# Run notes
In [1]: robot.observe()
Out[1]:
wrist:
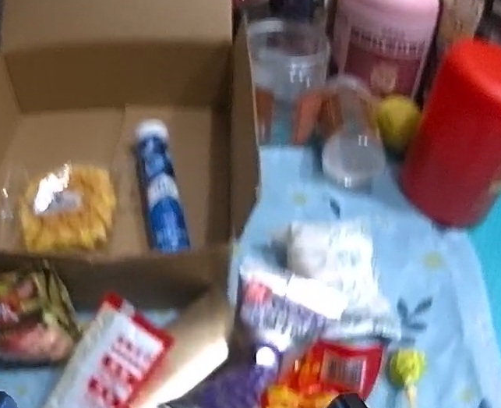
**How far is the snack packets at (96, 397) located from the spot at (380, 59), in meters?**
0.401 meters

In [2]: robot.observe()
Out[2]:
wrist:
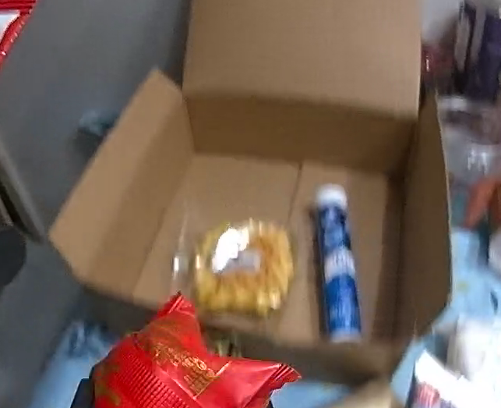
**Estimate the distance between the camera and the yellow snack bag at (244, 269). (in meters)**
0.386 meters

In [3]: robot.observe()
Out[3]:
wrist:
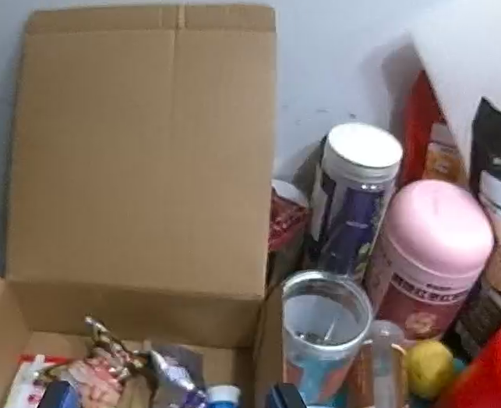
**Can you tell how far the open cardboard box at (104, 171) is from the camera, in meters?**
0.386 meters

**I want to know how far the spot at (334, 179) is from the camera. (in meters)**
0.352 meters

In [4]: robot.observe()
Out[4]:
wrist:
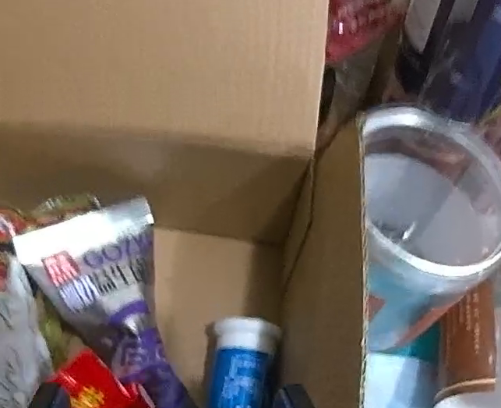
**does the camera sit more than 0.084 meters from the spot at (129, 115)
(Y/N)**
Y

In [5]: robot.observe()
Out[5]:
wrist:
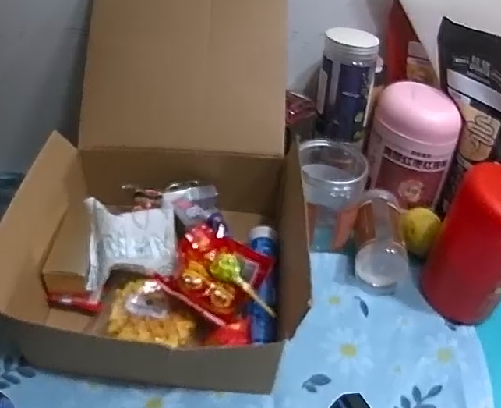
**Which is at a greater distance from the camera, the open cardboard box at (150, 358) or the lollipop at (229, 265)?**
the lollipop

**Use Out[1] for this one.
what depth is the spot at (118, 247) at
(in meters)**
0.375 meters

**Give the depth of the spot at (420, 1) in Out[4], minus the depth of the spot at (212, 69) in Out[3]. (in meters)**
-0.215 meters

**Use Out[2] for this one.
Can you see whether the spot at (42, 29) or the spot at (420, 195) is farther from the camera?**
the spot at (42, 29)

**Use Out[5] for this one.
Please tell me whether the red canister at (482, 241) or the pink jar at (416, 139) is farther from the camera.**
the pink jar

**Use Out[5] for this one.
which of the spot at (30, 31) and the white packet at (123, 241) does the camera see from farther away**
the spot at (30, 31)

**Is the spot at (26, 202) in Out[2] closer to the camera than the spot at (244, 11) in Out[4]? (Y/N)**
N

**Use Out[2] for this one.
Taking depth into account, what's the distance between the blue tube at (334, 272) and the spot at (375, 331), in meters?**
0.059 meters

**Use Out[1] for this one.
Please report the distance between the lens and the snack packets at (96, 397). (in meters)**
0.257 meters

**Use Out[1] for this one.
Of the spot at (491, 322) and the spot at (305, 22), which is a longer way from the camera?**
the spot at (305, 22)

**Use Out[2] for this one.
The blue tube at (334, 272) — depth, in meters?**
0.380 meters

